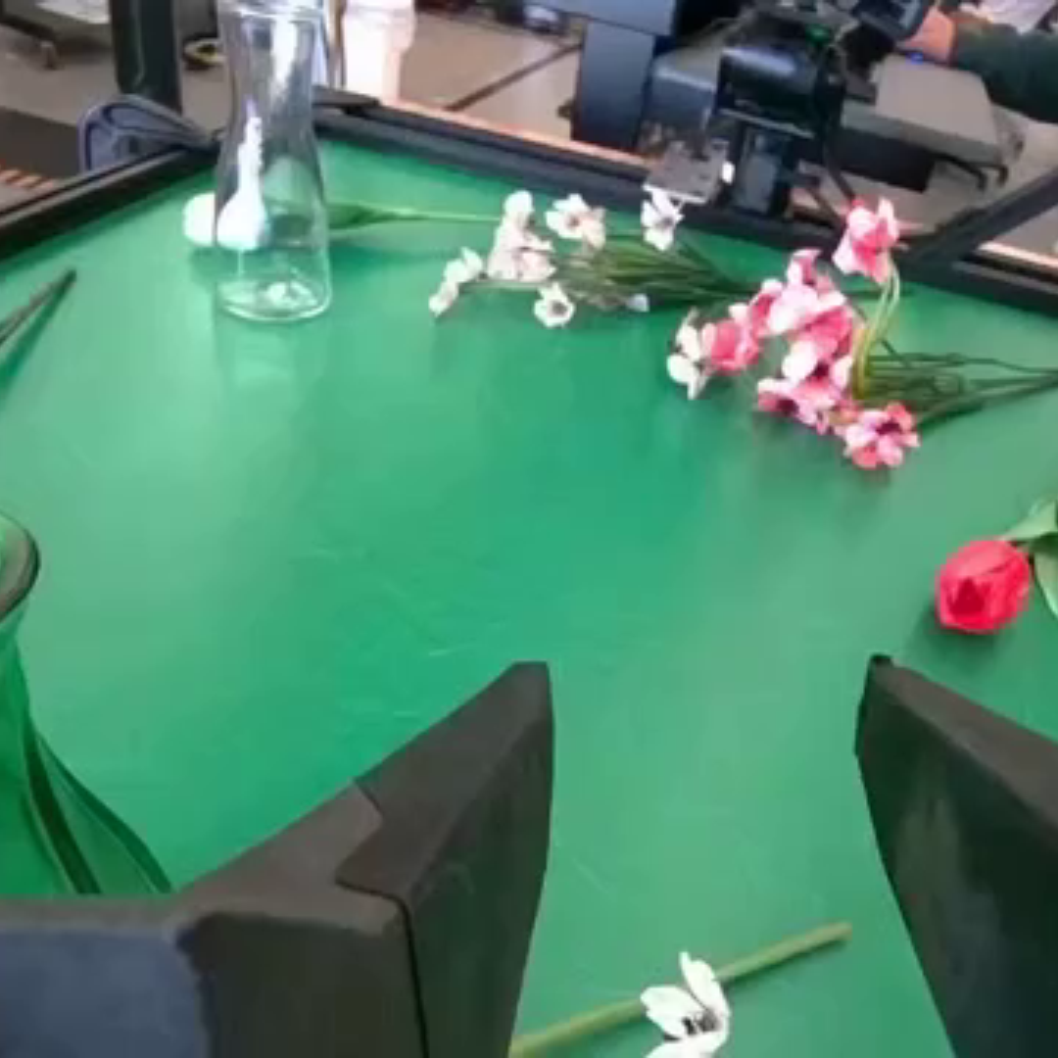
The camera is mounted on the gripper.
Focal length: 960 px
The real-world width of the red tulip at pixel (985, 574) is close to 3.4 centimeters.
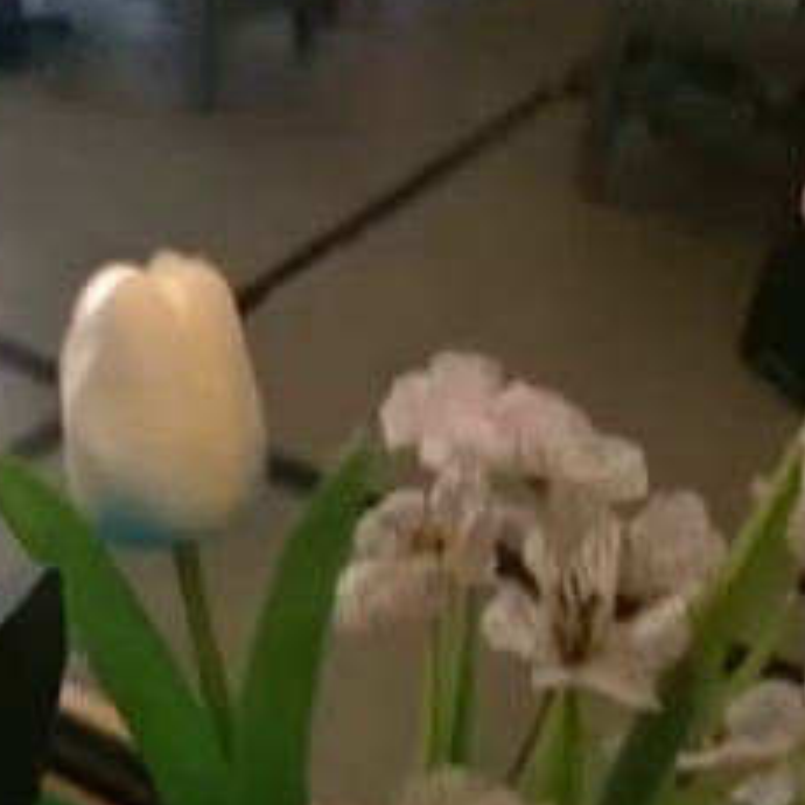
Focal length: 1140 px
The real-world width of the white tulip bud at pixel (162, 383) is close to 3.0 centimeters.
